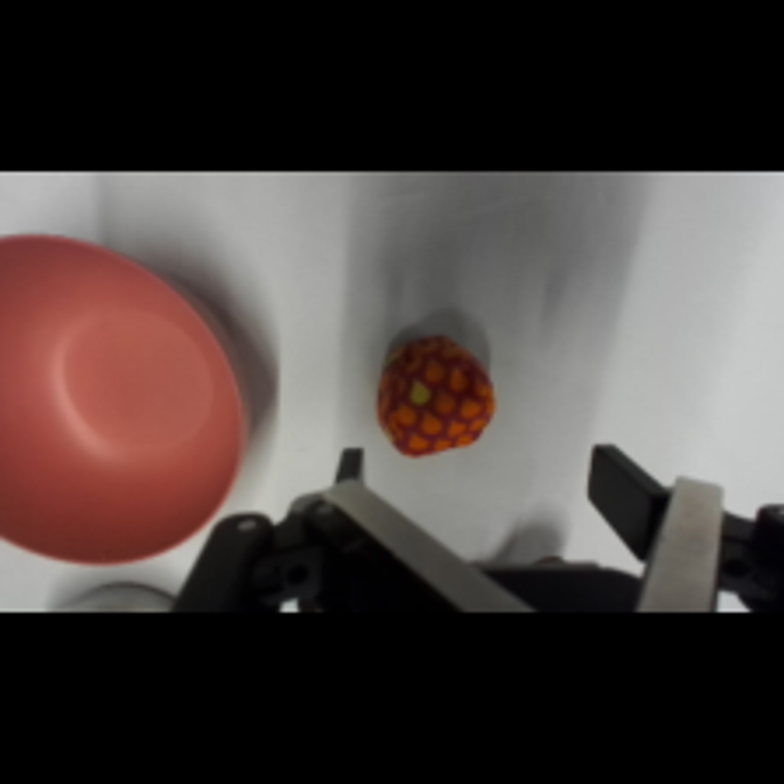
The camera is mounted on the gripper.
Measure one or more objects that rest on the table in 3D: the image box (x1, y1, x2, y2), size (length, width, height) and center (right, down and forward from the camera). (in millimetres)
1. orange red textured ball: [378, 336, 497, 458]; [58, 55, 58]; [21, -2, 235] mm

